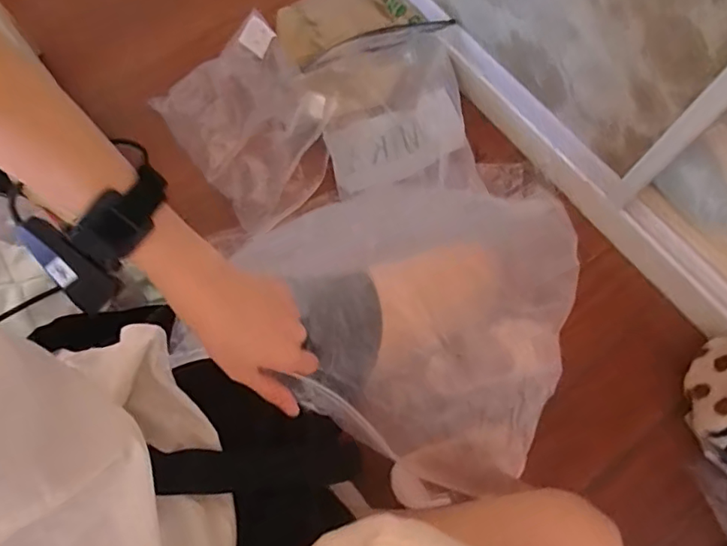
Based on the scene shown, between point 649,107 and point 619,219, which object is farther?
point 619,219

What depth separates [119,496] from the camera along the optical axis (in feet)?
0.948

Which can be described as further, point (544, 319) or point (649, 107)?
point (649, 107)

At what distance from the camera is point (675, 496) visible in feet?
3.061

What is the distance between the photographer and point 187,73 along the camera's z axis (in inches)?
44.45

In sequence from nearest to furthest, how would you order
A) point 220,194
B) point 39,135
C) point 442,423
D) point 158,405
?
1. point 39,135
2. point 158,405
3. point 442,423
4. point 220,194

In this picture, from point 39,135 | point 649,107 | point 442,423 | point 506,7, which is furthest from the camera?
point 506,7

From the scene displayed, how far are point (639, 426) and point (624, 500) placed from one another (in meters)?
0.133

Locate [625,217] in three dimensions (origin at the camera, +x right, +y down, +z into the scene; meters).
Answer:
(0.507, -0.107, 1.022)

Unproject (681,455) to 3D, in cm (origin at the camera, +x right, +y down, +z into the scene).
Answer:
(56.4, 32.4, 94.4)

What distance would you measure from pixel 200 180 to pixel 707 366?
3.253 ft

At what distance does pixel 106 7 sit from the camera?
1336mm

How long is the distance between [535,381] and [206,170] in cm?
75.4

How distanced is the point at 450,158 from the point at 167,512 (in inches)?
31.93

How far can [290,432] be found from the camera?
434 mm

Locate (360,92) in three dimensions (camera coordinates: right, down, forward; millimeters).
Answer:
(-7, -357, 1043)

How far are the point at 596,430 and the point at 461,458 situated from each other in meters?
0.541

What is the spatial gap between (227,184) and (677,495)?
984 millimetres

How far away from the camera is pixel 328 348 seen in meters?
0.476

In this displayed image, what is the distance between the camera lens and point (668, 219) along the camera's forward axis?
994mm

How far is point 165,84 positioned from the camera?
3.831 feet

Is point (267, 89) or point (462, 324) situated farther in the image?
point (267, 89)

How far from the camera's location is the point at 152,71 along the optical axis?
1175 millimetres
